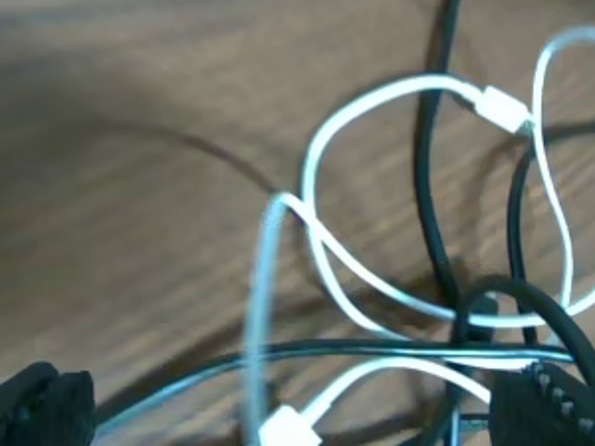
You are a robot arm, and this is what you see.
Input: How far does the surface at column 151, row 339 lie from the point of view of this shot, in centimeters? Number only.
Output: 17.8
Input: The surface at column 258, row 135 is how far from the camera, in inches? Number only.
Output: 8.1
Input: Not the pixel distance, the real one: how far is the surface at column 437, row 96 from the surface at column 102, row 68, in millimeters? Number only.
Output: 124
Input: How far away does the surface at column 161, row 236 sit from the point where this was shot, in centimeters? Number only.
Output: 18.5
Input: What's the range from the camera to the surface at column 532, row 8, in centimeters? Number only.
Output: 28.2
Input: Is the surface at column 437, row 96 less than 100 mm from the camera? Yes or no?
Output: No.
